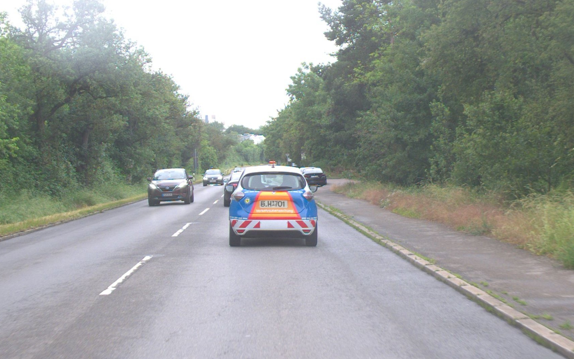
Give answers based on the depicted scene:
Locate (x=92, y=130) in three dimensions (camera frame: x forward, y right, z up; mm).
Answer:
(65085, -10942, 2748)

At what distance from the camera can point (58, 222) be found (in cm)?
3458

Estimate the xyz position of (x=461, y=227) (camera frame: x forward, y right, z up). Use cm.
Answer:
(2575, 388, -106)

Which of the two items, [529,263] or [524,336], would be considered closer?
[524,336]

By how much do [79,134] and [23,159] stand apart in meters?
15.1

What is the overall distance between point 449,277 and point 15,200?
99.1ft

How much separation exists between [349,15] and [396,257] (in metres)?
43.0

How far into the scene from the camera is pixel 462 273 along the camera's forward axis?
15.7 meters

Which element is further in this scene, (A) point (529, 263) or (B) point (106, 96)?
(B) point (106, 96)

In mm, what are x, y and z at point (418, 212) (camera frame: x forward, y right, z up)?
(32665, 3689, -927)

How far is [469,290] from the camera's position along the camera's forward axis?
14.1 meters

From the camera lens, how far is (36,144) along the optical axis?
165 feet

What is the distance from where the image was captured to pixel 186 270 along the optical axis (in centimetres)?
1703

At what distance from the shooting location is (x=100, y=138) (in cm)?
6563

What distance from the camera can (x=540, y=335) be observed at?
10406 mm

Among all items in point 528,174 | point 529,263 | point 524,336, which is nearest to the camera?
point 524,336

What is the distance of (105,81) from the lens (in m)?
51.0

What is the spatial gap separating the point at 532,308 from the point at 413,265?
6.04 metres

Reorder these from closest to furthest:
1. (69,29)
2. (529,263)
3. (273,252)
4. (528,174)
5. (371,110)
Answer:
(529,263), (273,252), (528,174), (69,29), (371,110)

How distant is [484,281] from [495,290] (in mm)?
977

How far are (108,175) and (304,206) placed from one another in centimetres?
4515

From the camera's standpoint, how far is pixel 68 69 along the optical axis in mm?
50549

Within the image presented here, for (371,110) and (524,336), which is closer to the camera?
(524,336)
